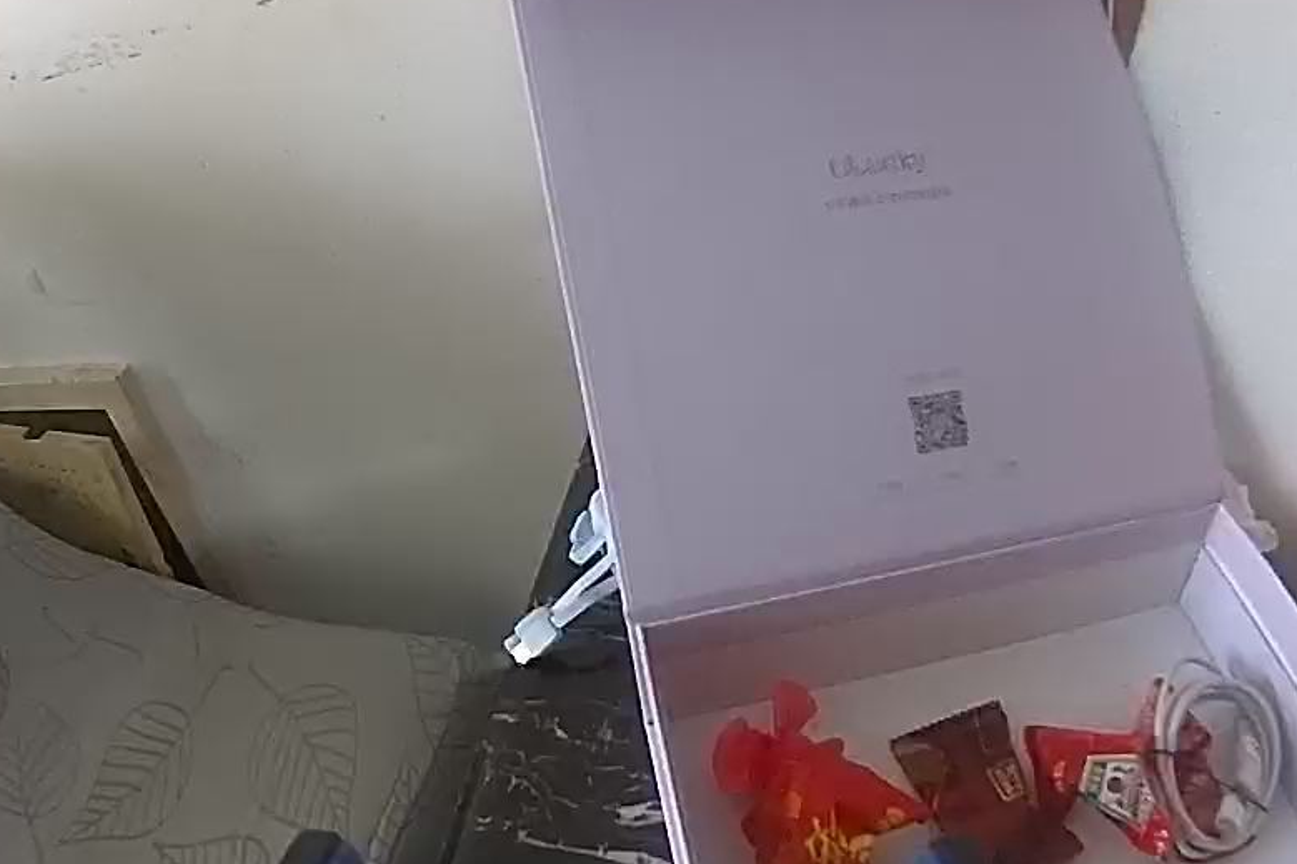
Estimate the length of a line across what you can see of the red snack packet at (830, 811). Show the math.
Real size ≈ 5.5 cm
Edge pixels: (741, 822), (920, 802)
Size in the image = √((920 − 741)² + (822 − 802)²) = 180 px
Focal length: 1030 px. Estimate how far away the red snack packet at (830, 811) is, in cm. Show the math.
Depth = focal length × real size / size in the image = 1030 × 5.5 / 180 = 31.5 cm
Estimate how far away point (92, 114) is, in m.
0.571
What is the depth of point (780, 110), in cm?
32.0
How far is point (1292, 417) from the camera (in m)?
0.321
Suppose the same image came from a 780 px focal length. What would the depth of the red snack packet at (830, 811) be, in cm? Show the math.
Depth = focal length × real size / size in the image = 780 × 5.5 / 180 = 23.8 cm
